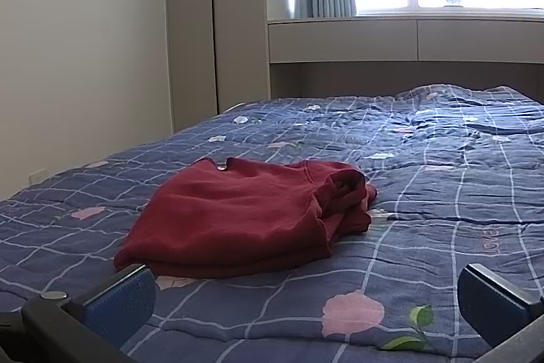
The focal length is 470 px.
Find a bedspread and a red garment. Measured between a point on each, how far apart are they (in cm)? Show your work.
Bedspread: pixel (494, 179), depth ≈ 59.5 cm
Red garment: pixel (250, 216), depth ≈ 42.9 cm
Difference across the image ≈ 30.4 cm
Depth difference = 59.5 − 42.9 = 16.6 cm
Total distance = √(difference across the image² + depth difference²) = √(30.4² + 16.6²) = 34.6 cm
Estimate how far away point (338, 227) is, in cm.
43.1
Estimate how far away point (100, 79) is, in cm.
180.6
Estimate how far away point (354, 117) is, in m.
1.251
